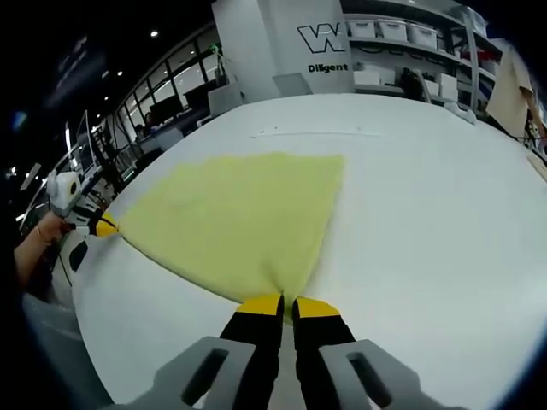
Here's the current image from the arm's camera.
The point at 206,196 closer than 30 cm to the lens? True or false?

True.

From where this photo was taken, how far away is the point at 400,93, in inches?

49 in.

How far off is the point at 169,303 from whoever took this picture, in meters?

0.13 m.

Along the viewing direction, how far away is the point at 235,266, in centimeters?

15 cm.

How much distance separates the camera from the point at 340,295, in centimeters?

12 cm.

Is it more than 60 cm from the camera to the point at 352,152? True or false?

False.

